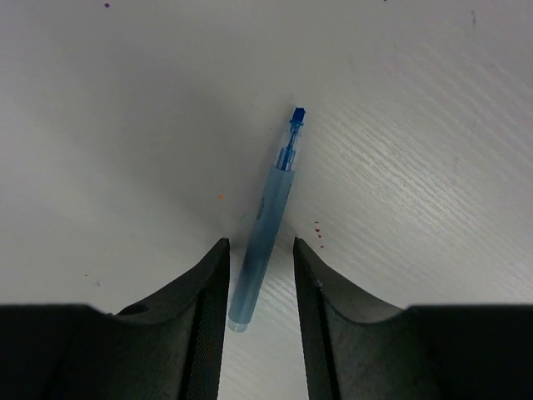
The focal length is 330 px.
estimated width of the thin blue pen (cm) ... 1.1
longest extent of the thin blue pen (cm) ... 11.0
